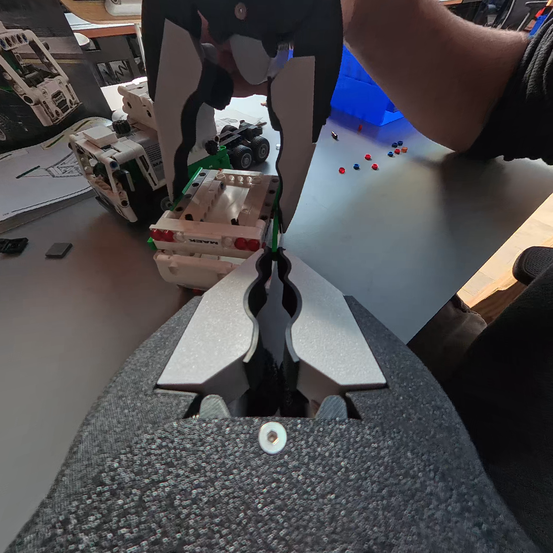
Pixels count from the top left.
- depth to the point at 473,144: 29.6 centimetres
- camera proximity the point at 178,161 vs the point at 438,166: The point at 178,161
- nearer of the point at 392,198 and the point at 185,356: The point at 185,356
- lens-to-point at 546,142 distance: 24.4 centimetres
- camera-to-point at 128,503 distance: 4.1 centimetres
